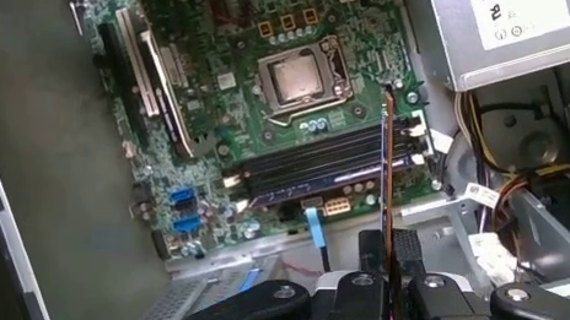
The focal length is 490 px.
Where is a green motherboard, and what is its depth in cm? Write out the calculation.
Location: (272, 38)
Edge pixels: (111, 107), (403, 33)
Span in pixels = sqrt((403 - 111)**2 + (107 - 33)**2) = 301 px
Physical span ~ 24.3 cm
Distance = focal length * physical span / span in pixels = 490 * 24.3 / 301 = 39.6 cm
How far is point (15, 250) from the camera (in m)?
0.25
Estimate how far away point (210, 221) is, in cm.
40.0
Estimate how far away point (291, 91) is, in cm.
38.0
